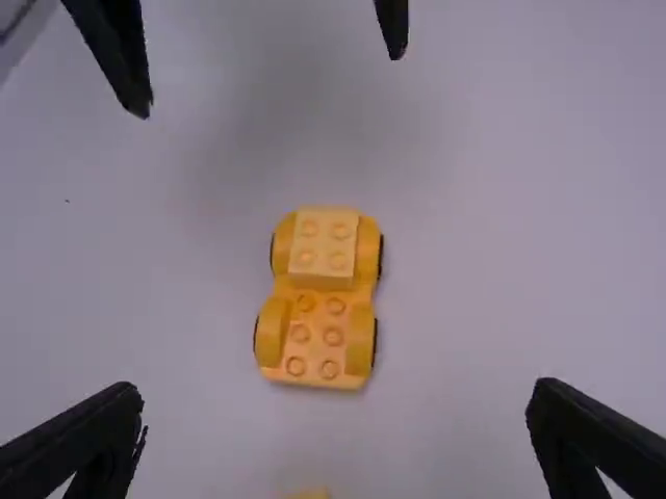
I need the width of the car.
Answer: The car is roughly 5.3 centimeters across.
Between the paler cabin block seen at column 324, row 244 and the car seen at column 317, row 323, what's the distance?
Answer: From the paler cabin block to the car it is 3.9 centimeters.
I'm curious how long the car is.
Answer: The length of the car is about 9.0 centimeters.
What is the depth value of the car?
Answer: In camera coordinates, the car has a depth of 20.1 centimeters.
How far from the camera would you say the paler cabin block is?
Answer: Relative to the camera, the paler cabin block sits at a depth of 20.2 centimeters.
